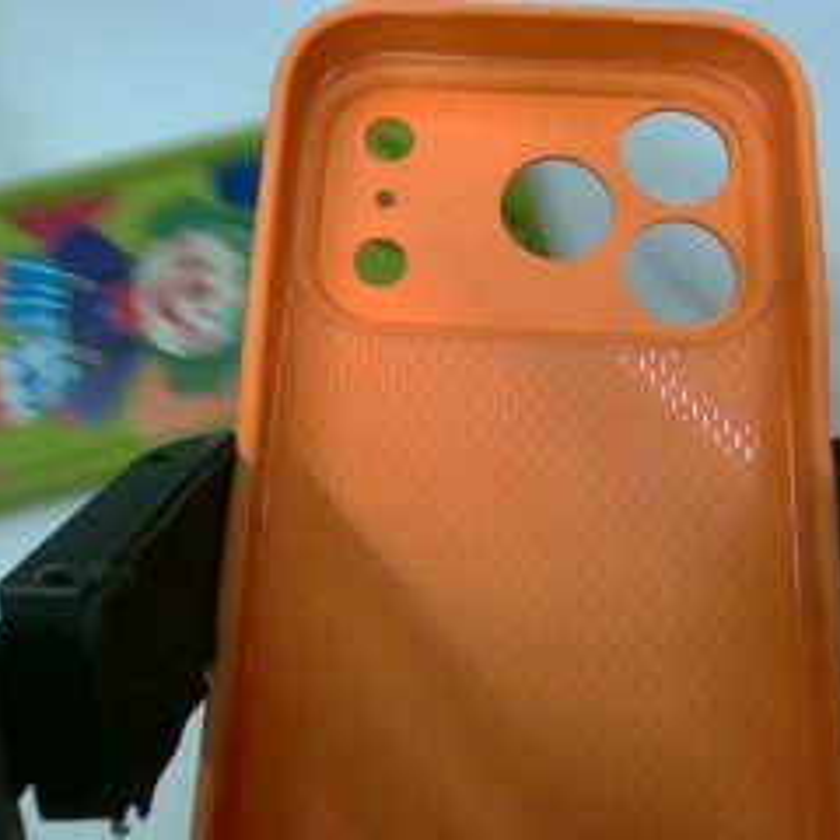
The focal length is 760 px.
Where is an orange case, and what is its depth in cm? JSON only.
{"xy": [537, 635], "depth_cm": 8.6}
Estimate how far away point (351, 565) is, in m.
0.09
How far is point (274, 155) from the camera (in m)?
0.09
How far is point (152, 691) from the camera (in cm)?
6.7
